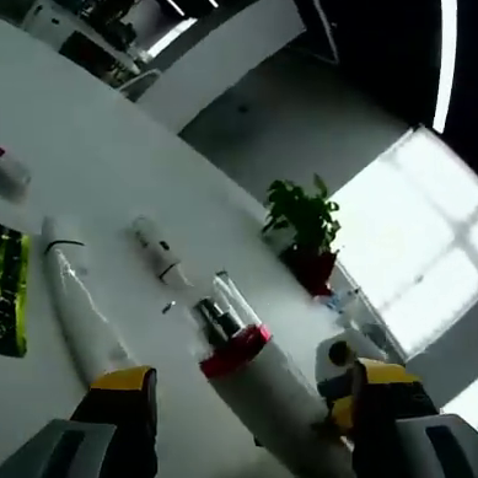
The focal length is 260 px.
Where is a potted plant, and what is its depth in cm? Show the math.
Pixel: (301, 214)
Opposite edges: (263, 228), (335, 237)
Span in the image = sqrt((335 - 263)**2 + (237 - 228)**2) = 73 px
Real span ~ 31.0 cm
Distance = focal length * real span / span in the image = 260 * 31.0 / 73 = 110.4 cm
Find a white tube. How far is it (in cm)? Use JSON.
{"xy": [96, 347], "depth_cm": 16.6}
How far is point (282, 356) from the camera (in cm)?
13.5
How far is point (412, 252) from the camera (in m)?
2.134
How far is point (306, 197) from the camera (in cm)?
105.1
